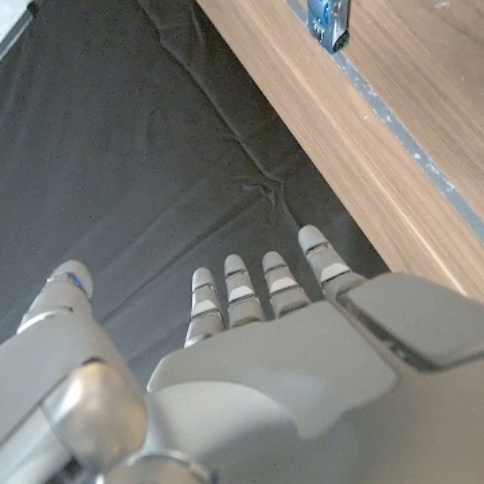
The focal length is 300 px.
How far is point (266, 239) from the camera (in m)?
0.551
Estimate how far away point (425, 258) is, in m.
0.344
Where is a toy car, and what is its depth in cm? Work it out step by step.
Position in the image: (331, 23)
Endpoints: (308, 26), (348, 26)
Size in pixels = 348 - 308 = 40 px
Real size ≈ 3.0 cm
Distance from the camera = focal length * real size / size in pixels = 300 * 3.0 / 40 = 22.5 cm
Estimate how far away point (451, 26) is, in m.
0.159
